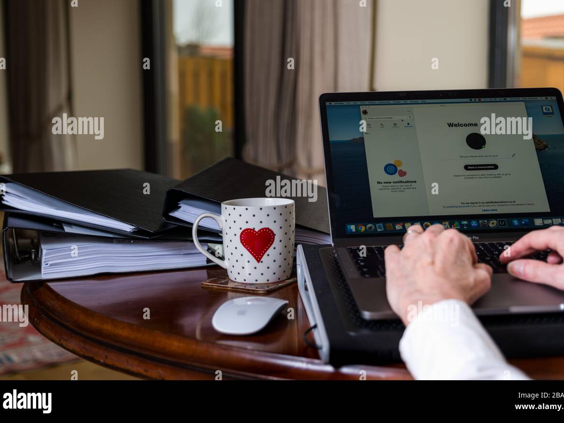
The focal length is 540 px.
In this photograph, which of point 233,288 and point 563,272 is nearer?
point 563,272

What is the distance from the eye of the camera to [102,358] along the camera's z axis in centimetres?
65

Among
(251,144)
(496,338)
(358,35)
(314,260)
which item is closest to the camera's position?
(496,338)

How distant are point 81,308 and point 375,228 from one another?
1.43 feet

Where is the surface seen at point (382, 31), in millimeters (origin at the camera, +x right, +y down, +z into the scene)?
(490, -881, 2636)

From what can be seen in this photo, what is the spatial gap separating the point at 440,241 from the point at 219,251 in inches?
16.5

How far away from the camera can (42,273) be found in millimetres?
855

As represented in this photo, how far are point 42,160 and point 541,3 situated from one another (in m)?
3.60

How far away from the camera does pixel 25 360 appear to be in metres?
2.25

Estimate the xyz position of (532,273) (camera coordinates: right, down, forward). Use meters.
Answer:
(0.30, 0.07, 0.64)

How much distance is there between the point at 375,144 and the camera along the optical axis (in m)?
0.86

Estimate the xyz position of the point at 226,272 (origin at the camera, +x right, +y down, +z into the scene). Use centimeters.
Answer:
(-9, 10, 90)

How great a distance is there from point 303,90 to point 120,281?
223 cm

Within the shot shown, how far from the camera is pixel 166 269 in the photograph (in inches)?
35.8

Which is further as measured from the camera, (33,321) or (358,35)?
(358,35)

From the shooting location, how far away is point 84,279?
867 mm

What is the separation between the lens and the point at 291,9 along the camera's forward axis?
295 centimetres

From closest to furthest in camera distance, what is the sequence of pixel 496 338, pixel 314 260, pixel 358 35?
pixel 496 338 < pixel 314 260 < pixel 358 35

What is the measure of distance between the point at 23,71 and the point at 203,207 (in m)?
3.99

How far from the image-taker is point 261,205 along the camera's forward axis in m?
0.89

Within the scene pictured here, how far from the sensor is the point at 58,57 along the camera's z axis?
4.12 meters

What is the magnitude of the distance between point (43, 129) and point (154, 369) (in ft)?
13.5

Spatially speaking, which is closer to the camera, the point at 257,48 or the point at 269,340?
the point at 269,340
